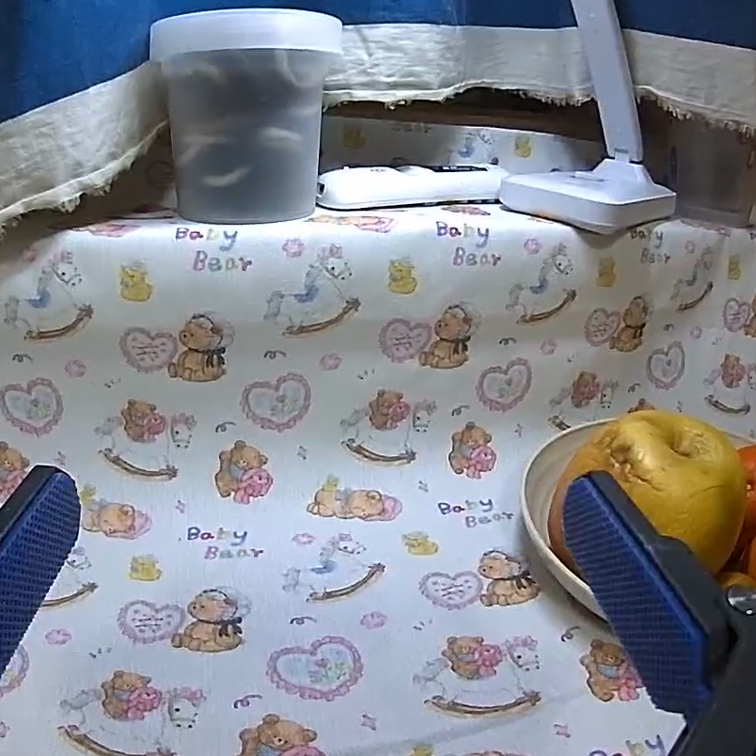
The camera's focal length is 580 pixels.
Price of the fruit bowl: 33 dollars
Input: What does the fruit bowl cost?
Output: 33 dollars
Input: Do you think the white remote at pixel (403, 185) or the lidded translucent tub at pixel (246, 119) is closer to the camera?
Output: the lidded translucent tub
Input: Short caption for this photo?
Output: Gripper over a baby-print cloth
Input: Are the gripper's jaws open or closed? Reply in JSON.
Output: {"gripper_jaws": "open"}
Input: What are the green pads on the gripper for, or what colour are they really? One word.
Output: Blue
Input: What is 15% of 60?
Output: 9
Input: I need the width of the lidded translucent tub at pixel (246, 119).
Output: 80 millimetres
